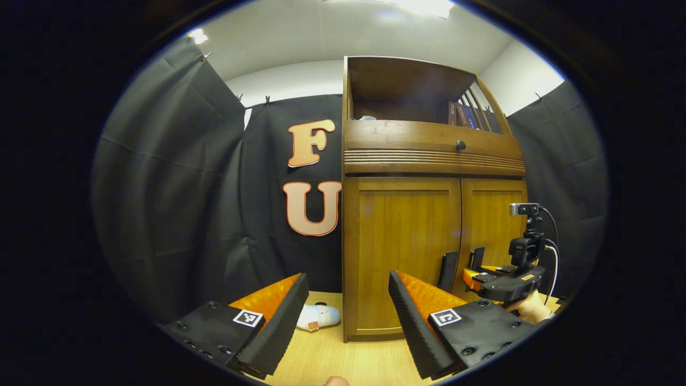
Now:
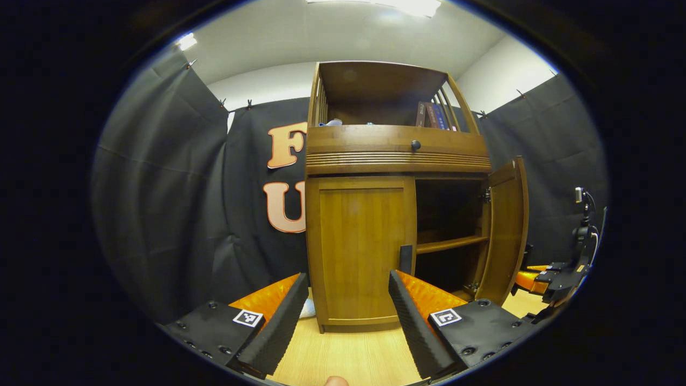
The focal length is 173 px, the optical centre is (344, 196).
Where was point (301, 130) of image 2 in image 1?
[324, 127]
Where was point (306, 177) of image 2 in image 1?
[343, 176]
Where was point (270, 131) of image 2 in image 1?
[290, 129]
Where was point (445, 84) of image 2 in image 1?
[474, 84]
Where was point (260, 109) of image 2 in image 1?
[279, 106]
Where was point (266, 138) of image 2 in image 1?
[285, 136]
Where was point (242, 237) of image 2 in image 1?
[258, 239]
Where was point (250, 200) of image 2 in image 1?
[268, 200]
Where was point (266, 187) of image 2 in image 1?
[286, 186]
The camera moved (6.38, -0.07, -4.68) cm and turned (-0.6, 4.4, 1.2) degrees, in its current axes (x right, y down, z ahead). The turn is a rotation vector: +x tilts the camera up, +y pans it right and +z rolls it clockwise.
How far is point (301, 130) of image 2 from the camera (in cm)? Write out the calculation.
Same point in image 1: (324, 127)
Lens distortion: too large to triangulate
Estimated depth ≈ 96.4 cm
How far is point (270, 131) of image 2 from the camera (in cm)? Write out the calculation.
Same point in image 1: (290, 129)
Lens distortion: too large to triangulate
Estimated depth ≈ 97.1 cm
